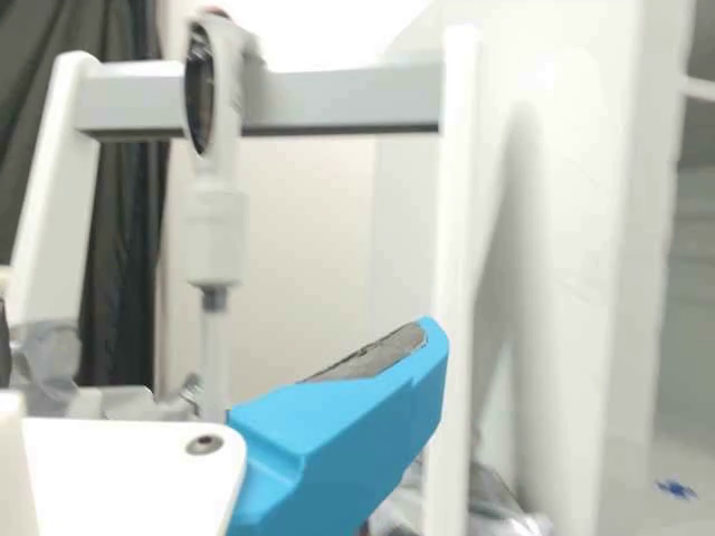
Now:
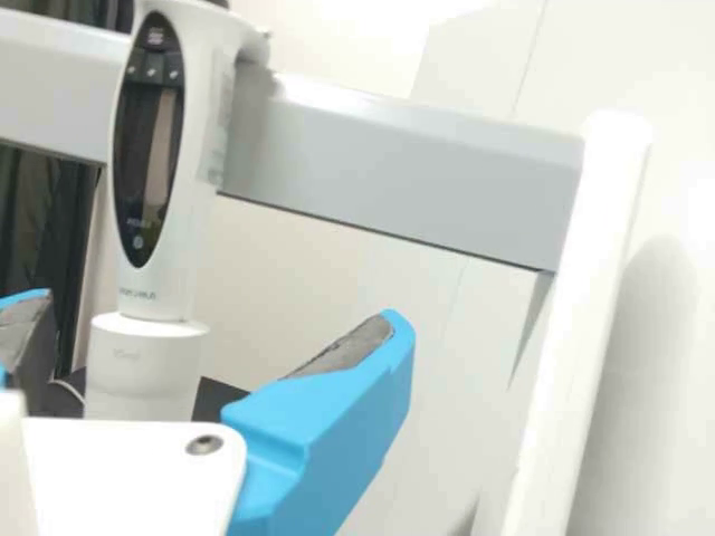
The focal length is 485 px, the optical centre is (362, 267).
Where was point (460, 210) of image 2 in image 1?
[381, 102]
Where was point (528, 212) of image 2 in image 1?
[420, 93]
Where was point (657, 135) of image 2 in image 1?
[507, 44]
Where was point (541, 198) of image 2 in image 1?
[425, 83]
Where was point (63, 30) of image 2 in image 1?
[141, 66]
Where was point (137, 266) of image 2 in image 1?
[203, 159]
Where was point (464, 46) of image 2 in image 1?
[403, 48]
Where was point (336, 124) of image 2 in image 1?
[300, 73]
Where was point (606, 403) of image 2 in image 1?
[516, 217]
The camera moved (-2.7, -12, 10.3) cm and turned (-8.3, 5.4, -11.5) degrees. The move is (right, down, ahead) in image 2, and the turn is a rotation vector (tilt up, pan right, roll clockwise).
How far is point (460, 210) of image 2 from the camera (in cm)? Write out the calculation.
In image 1: (381, 102)
Lens distortion: small
Corrected for the turn = (381, 102) rotated by (8.3, -5.4, 11.5) degrees = (377, 23)
Parallax in y = 23 - 210 = -187 px
Pixels from centre = 23 - 267 = -244 px
Depth = (focal length * move down - pixels from centre * move ahead) / parallax = (485 * (-12) - (-244) * 10.3) / (-187) = (-5820 - (-2513.2)) / (-187) = -3306.8 / (-187) = 17.7 cm
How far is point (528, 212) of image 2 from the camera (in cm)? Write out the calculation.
In image 1: (420, 93)
Lens distortion: small
Corrected for the turn = (420, 93) rotated by (8.3, -5.4, 11.5) degrees = (419, 23)
Parallax in y = 23 - 212 = -189 px
Pixels from centre = 23 - 267 = -244 px
Depth = (focal length * move down - pixels from centre * move ahead) / parallax = (485 * (-12) - (-244) * 10.3) / (-189) = (-5820 - (-2513.2)) / (-189) = -3306.8 / (-189) = 17.5 cm
